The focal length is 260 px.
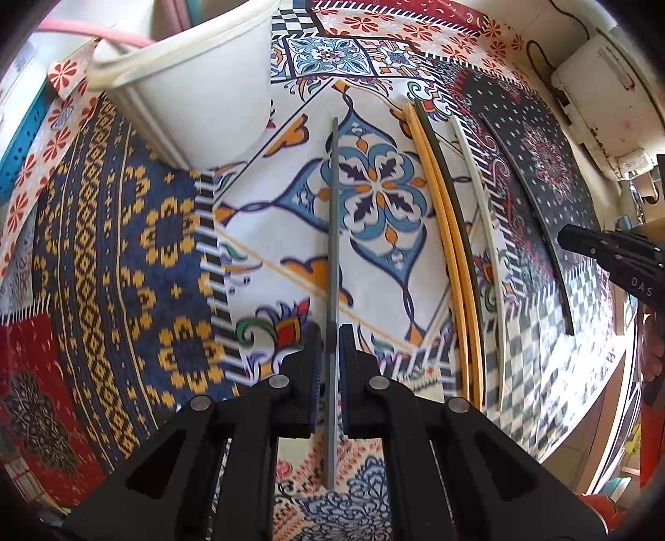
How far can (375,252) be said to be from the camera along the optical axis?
141 mm

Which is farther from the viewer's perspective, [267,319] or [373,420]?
[267,319]

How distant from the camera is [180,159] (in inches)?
4.47

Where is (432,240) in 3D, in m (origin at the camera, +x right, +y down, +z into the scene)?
(0.062, -0.017, 0.149)

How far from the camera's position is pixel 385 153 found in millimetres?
152

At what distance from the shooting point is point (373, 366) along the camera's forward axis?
8.9 cm

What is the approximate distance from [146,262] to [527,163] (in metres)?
0.322

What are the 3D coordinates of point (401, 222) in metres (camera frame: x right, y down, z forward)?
(0.041, -0.027, 0.147)

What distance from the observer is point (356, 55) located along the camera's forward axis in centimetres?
16.4

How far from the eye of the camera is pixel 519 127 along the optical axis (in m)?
0.192

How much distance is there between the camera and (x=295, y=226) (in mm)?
136

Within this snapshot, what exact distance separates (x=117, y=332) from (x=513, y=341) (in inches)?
10.53

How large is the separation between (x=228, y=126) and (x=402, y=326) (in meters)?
0.142

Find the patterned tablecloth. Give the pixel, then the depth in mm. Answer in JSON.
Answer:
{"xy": [125, 250], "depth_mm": 116}

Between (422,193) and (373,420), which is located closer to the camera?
(373,420)

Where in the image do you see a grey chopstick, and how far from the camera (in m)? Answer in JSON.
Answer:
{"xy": [333, 266], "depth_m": 0.134}

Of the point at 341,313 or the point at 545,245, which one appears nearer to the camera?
the point at 341,313

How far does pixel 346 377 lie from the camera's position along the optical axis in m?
0.082

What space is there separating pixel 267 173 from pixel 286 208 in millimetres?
25
